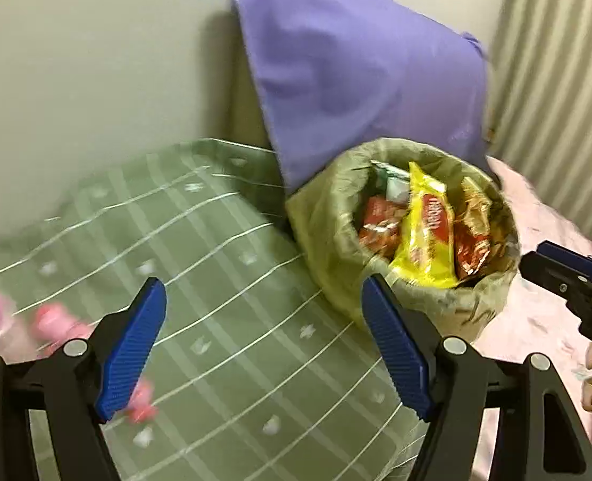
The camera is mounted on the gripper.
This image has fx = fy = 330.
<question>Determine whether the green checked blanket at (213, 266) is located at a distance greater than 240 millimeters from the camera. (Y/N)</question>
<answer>Y</answer>
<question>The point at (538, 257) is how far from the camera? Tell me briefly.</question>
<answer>About 173 millimeters from the camera.</answer>
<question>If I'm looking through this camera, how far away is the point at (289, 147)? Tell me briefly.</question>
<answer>That's 370 millimeters.</answer>
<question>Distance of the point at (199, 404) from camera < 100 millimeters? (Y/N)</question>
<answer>N</answer>
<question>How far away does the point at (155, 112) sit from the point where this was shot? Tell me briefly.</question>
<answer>Looks like 317 millimeters.</answer>
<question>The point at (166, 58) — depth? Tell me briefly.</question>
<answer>The camera is 285 millimeters from the point at (166, 58).</answer>
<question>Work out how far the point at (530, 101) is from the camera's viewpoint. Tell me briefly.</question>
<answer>About 1396 millimeters from the camera.</answer>
